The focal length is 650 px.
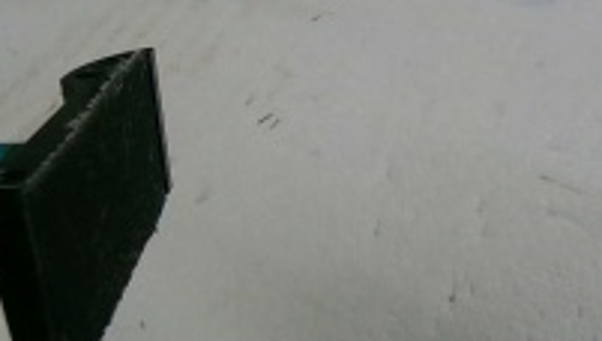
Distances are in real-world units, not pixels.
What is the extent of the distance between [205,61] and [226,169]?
0.166ft

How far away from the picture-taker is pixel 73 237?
82 millimetres

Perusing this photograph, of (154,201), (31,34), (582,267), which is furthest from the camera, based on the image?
(31,34)

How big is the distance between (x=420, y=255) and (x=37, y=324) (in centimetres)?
11.0

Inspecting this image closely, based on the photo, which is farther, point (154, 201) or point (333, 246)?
point (333, 246)

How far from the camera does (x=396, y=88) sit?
0.667 feet

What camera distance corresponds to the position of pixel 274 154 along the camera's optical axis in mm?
200

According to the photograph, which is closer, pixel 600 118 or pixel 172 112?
pixel 600 118

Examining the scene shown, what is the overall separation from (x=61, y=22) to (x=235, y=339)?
0.16 m

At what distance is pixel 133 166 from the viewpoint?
100 mm

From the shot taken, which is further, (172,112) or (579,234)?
(172,112)

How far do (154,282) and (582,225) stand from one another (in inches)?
4.52

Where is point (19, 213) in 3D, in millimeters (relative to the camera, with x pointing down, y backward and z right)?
(4, -73, -30)

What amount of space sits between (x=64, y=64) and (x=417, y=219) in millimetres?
152

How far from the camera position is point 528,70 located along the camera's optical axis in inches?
7.66

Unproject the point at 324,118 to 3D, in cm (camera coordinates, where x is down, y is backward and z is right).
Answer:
(-1.7, -20.4, 0.8)

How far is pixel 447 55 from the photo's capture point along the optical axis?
0.21m

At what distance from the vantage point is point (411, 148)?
18.9 centimetres

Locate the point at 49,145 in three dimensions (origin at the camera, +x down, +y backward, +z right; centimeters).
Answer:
(-0.3, -8.1, -3.0)

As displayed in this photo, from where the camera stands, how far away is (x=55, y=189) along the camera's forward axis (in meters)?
0.08

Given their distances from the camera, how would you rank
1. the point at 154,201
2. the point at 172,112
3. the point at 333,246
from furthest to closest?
the point at 172,112, the point at 333,246, the point at 154,201

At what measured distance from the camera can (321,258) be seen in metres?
0.17
